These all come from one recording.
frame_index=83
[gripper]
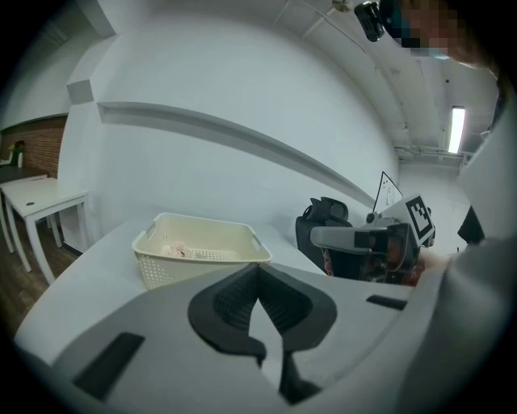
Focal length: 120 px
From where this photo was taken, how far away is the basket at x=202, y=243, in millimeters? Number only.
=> 472
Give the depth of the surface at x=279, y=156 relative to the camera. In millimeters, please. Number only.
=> 1149
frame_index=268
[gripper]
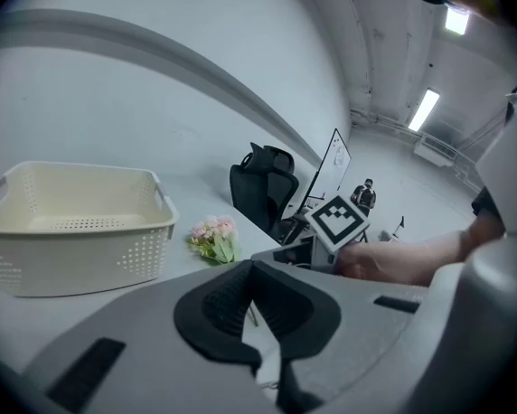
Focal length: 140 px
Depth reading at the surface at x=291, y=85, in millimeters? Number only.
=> 1042
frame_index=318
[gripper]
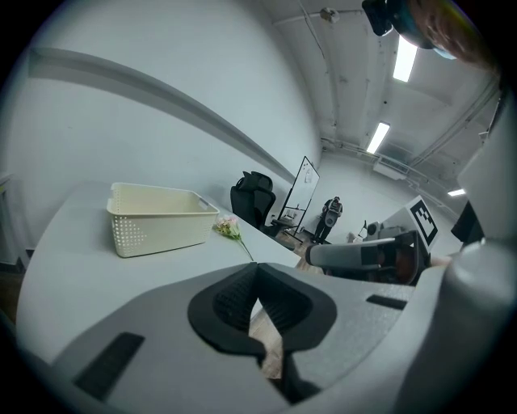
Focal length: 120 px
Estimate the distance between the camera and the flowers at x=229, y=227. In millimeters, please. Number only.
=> 569
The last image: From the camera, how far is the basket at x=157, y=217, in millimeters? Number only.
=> 260
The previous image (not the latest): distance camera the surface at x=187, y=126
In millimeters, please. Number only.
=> 780
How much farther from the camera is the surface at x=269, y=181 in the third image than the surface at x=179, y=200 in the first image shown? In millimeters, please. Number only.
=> 395
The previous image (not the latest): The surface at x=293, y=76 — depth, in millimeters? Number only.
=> 995
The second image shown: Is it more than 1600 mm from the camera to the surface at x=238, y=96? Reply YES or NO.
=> NO
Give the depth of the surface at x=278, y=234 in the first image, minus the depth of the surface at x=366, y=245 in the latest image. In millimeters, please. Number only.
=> 853
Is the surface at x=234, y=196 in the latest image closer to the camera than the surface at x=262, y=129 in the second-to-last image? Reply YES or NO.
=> YES
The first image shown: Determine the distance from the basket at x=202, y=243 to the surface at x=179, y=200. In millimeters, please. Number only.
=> 662
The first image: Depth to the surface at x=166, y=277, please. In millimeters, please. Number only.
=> 217
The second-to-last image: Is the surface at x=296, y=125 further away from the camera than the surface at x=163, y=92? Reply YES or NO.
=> YES
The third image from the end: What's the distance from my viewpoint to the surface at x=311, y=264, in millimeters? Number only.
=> 601
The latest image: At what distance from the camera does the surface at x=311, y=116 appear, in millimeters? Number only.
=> 2307
